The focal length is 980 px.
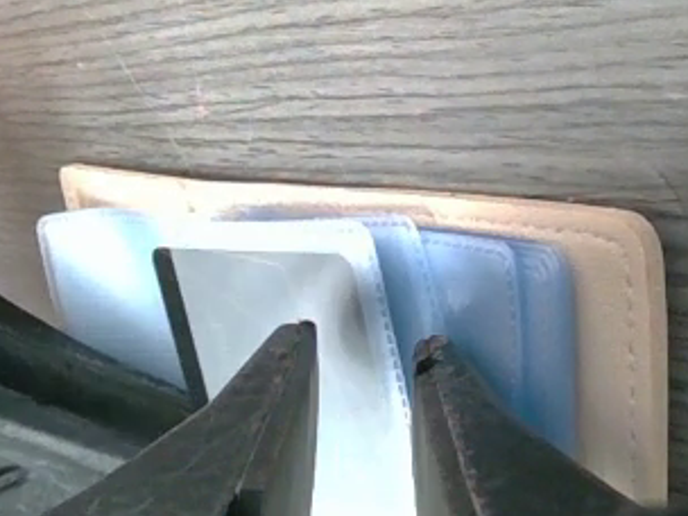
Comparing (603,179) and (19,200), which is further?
(19,200)

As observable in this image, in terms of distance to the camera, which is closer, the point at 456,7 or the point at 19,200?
the point at 456,7

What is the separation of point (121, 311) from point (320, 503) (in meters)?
0.059

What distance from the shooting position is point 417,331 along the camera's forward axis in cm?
15.0

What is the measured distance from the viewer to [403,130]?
14.6 cm

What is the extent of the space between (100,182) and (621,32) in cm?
13.7

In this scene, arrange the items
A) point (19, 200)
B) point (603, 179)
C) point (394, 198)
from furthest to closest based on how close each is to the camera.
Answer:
point (19, 200) > point (394, 198) > point (603, 179)

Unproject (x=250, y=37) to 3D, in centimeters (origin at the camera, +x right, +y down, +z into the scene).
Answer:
(-1.6, -3.8, 16.6)

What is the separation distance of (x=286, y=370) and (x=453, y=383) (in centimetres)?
2.2

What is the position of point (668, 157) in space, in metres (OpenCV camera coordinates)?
(0.039, -0.012, 0.114)

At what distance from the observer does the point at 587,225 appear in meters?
0.125

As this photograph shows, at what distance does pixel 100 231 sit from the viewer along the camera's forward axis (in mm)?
208

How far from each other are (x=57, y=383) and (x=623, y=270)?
0.125 m

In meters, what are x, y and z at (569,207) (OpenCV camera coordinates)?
(0.030, -0.007, 0.127)

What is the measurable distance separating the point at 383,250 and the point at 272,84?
3.8 centimetres

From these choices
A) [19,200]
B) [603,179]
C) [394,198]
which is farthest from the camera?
[19,200]

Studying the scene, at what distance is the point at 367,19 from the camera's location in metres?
0.144

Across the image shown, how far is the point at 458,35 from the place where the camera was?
0.132 metres

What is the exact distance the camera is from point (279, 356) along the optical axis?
0.432 feet

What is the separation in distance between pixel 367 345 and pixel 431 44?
0.050m

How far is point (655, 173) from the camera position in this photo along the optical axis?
116 mm

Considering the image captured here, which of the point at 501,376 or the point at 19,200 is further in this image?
the point at 19,200

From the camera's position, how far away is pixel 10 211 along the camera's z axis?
0.271 m
